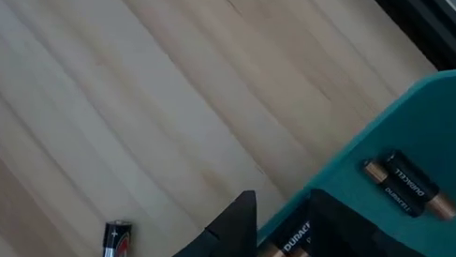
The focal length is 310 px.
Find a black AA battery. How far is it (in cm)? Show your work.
Location: (290, 234)
Edges: (275, 229), (295, 248)
Span in the image = sqrt((295 - 275)^2 + (248 - 229)^2) = 28 px
Real span ≈ 1.5 cm
Distance = focal length * real span / span in the image = 310 * 1.5 / 28 = 16.6 cm
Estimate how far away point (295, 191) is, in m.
0.185
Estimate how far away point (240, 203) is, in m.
0.093
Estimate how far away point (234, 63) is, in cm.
19.2
